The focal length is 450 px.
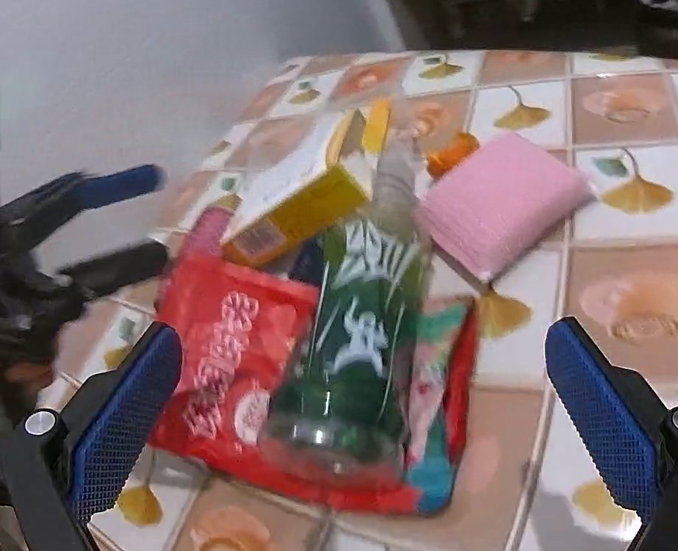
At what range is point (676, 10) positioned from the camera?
66.5cm

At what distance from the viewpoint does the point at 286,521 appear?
235mm

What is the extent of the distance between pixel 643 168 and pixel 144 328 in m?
0.43

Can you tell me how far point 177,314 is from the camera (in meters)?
0.28

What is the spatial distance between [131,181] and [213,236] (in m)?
0.08

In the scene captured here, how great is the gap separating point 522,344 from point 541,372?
2.1cm

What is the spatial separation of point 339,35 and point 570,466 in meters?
0.95

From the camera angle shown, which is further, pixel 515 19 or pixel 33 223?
pixel 515 19

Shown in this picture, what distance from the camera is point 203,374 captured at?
26.3 cm

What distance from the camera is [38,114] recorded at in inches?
15.41

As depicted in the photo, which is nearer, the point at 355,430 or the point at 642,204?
the point at 355,430

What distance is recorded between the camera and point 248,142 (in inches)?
21.05

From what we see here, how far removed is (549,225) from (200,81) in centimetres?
52.1

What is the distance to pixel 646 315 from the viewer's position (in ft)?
0.69

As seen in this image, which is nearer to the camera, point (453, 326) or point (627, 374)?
point (627, 374)

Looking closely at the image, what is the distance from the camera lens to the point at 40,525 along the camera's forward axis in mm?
49

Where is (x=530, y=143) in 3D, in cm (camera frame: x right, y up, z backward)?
(14.1, 9.4, -30.2)

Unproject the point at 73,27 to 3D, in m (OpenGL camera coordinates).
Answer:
(-0.318, 0.272, -0.405)

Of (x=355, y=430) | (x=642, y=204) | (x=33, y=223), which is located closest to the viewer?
(x=355, y=430)

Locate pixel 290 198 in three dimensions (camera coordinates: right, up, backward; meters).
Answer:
(-0.028, 0.044, -0.262)

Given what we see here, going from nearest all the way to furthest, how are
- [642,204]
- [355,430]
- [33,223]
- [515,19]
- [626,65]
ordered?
[355,430] → [33,223] → [642,204] → [626,65] → [515,19]

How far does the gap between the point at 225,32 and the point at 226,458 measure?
2.021 feet

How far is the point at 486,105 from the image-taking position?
1.261 feet
